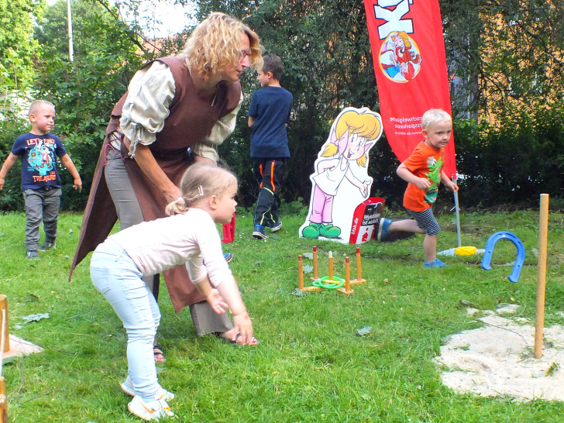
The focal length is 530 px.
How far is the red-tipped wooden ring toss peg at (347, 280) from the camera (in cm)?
439.1
